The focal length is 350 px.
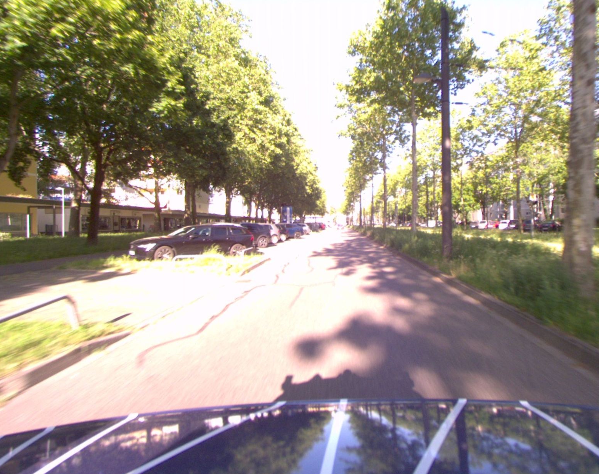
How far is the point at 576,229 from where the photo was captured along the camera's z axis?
15.1ft

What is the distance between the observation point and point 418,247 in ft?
40.4

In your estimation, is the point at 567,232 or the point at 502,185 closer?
the point at 567,232

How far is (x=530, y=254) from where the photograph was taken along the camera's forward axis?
888 centimetres

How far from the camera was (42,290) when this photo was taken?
896cm

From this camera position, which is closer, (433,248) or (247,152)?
(433,248)

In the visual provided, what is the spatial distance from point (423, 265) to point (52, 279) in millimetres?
10637

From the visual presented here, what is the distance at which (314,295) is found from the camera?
813cm

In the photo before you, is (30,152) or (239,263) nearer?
(239,263)

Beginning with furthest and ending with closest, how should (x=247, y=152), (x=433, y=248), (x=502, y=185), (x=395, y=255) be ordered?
1. (x=502, y=185)
2. (x=247, y=152)
3. (x=395, y=255)
4. (x=433, y=248)

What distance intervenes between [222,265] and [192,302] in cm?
411

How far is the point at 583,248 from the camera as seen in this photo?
456cm

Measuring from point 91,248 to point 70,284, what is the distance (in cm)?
1085

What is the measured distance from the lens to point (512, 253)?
884 cm

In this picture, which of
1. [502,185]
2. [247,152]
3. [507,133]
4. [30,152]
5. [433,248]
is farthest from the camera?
[502,185]

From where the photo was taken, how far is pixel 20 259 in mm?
14221

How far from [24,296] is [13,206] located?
3248 centimetres

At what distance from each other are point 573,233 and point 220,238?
40.2 feet

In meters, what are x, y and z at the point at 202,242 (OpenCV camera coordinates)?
(-3.56, 0.17, 14.12)

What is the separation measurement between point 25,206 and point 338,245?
98.1 feet

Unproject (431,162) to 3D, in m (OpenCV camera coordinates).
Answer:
(20.43, -11.26, 50.82)

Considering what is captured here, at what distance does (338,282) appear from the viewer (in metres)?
9.67

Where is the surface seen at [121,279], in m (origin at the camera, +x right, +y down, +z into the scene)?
(-4.74, 1.15, 10.39)
